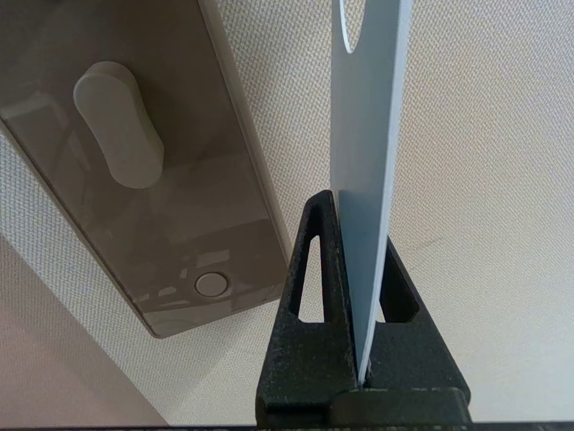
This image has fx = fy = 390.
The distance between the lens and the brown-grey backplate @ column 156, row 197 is 15 cm.
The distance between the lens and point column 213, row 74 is 13 cm.
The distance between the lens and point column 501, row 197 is 25 cm.
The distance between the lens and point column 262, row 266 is 18 cm.
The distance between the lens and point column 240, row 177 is 15 cm.
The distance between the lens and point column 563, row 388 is 39 cm.
